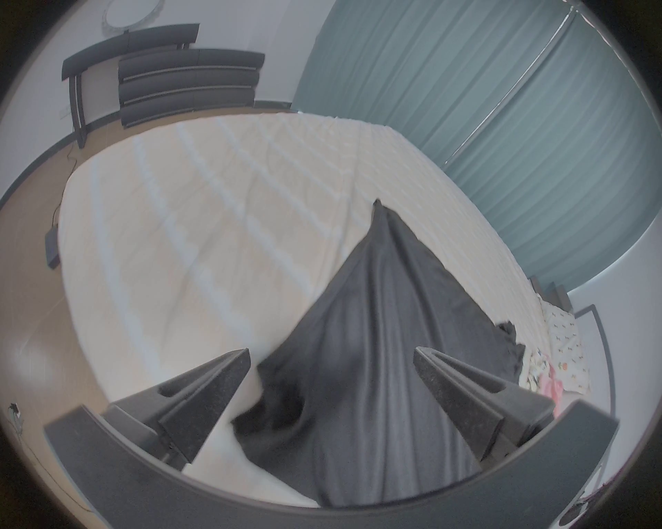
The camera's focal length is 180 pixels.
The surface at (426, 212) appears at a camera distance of 42cm.
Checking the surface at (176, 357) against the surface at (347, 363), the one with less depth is the surface at (176, 357).
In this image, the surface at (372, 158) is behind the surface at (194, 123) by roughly 24cm.
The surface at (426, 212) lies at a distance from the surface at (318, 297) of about 39cm.
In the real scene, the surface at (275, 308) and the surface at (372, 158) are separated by 48cm, point to point.
